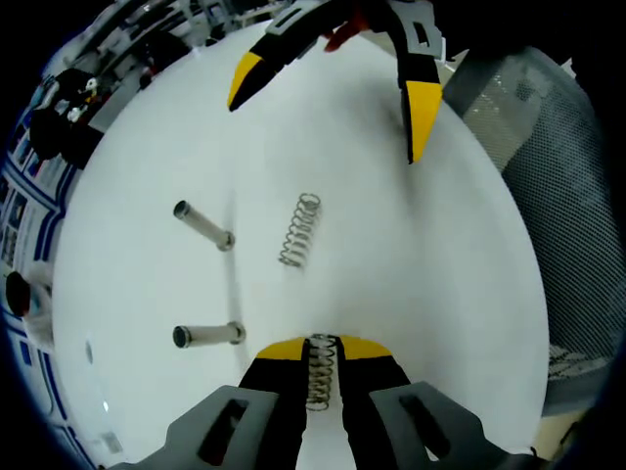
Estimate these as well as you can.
Question: How far back from the lens is the spring at (298, 237)? I need it in cm. Round it. Write numbers in words.
Answer: fourteen centimetres

Question: gripper aperture needed for the spring at (298, 237)? I need it in cm. Round it. Write numbers in words.
Answer: two centimetres

